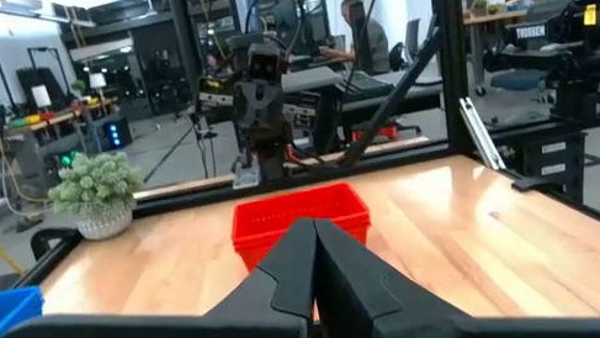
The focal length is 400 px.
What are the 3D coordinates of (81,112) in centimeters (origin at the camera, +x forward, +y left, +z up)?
(427.4, 242.7, 62.4)

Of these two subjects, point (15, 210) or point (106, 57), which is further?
point (106, 57)

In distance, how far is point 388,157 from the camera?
2.597 feet

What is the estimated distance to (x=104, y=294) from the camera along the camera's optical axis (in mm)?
500

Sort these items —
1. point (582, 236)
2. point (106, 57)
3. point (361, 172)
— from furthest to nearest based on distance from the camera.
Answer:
point (106, 57)
point (361, 172)
point (582, 236)

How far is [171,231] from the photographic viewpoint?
0.660 metres

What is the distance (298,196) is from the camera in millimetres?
540

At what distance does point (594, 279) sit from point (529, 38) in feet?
2.107

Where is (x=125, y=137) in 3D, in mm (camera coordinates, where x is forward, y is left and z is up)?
(4557, 2057, 369)

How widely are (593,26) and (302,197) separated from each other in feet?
1.877

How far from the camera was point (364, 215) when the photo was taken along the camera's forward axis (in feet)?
1.410

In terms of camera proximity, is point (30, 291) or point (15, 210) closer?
point (30, 291)

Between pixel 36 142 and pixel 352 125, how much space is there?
3.670 meters

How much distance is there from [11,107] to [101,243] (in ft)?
13.675

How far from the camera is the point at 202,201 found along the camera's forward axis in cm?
75.7

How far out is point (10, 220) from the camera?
351.5 centimetres

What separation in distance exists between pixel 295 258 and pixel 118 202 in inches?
25.58

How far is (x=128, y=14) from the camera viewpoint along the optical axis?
452.6 cm

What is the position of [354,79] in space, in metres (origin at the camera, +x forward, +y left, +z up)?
(1.357, -0.180, 0.300)

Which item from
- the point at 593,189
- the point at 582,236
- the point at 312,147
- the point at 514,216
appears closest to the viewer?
the point at 582,236

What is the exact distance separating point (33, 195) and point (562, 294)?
4.277m

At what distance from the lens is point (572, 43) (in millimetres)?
771

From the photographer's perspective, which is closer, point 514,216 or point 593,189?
point 514,216
